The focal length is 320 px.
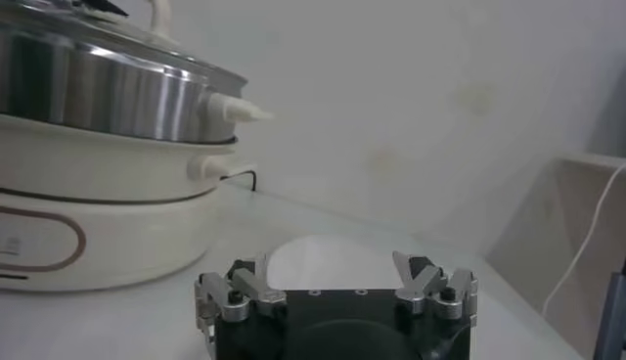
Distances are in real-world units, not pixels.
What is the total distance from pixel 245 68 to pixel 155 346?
1.927 feet

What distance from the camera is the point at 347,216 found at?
72.7 centimetres

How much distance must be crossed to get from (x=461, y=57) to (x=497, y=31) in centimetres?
8.4

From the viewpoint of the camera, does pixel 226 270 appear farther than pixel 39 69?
Yes

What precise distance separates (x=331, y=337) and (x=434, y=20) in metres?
0.699

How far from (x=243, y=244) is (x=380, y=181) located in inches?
14.41

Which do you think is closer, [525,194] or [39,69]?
[39,69]

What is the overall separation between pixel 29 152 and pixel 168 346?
179 millimetres

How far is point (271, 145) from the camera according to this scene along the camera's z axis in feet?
2.363

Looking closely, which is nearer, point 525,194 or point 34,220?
point 34,220

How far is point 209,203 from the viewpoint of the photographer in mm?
359

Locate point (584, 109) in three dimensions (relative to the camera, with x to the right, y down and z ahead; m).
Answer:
(0.555, -0.158, 0.657)

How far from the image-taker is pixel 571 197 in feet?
2.242

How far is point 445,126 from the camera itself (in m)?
0.685

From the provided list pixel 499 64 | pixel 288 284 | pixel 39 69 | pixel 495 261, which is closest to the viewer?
pixel 39 69

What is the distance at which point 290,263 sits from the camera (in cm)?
40.7

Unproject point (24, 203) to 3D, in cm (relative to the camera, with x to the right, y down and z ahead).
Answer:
(-21.3, 1.3, 23.4)

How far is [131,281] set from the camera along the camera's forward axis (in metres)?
0.295

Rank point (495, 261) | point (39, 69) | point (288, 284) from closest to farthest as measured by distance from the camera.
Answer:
point (39, 69)
point (288, 284)
point (495, 261)

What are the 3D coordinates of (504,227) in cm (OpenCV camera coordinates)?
(41.9, 9.2, 71.0)

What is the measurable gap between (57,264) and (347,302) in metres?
0.241

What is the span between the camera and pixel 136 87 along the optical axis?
0.253 metres

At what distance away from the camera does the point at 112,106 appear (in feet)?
0.807
